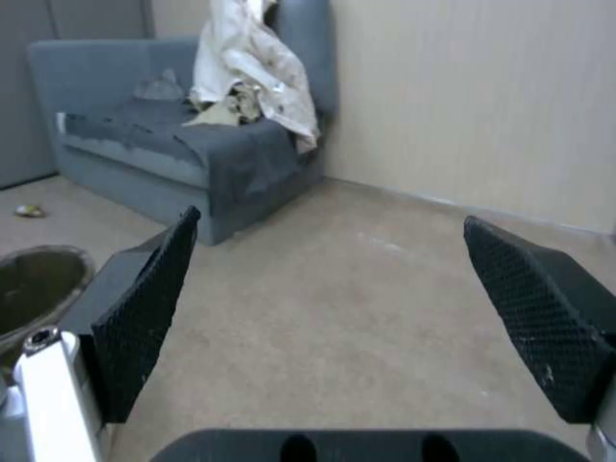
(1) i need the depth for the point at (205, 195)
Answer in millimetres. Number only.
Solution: 1048
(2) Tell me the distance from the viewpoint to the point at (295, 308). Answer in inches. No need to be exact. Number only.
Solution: 33
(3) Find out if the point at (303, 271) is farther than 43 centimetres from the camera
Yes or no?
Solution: yes
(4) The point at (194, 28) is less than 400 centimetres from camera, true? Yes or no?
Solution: yes
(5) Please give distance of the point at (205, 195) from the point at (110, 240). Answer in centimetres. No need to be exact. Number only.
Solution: 45
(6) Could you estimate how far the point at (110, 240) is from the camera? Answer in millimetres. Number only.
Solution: 1189
